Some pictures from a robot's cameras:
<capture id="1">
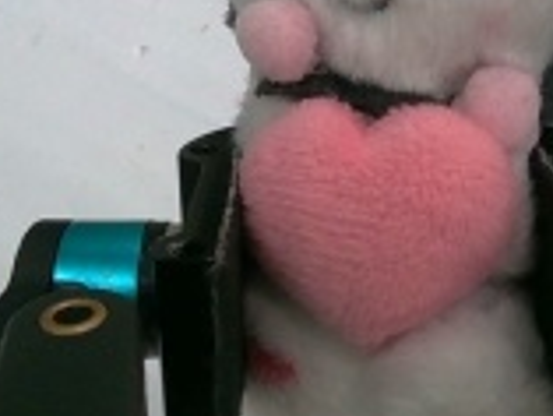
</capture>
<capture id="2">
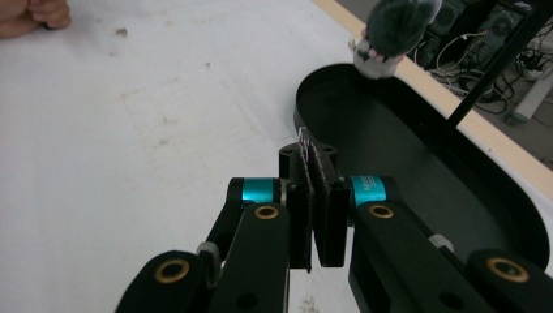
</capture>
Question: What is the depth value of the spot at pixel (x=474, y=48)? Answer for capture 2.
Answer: 144.4 cm

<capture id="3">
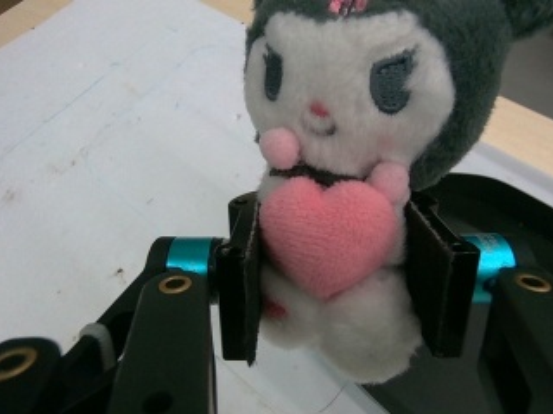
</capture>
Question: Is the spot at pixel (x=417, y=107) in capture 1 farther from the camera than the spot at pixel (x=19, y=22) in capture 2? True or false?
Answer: false

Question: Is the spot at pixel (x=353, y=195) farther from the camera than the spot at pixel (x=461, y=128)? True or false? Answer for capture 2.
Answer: false

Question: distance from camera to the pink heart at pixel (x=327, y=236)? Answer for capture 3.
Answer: 8.0 cm

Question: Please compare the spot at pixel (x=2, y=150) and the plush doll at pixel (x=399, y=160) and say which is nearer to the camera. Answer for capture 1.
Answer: the plush doll at pixel (x=399, y=160)

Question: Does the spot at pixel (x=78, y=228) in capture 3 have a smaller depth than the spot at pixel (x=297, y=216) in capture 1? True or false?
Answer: false

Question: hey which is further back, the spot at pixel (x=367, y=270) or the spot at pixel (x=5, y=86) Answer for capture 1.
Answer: the spot at pixel (x=5, y=86)

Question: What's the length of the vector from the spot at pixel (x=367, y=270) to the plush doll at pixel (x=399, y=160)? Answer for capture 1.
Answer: 1.2 cm

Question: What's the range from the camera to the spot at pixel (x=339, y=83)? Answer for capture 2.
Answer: 38.9 cm

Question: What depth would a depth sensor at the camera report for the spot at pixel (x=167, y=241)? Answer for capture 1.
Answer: 7.7 cm

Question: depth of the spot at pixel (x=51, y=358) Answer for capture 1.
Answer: 6.3 cm

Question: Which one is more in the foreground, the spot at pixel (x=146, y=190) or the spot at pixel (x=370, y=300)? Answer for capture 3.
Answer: the spot at pixel (x=370, y=300)

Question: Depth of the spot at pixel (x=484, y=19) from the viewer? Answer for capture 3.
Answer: 7.0 cm

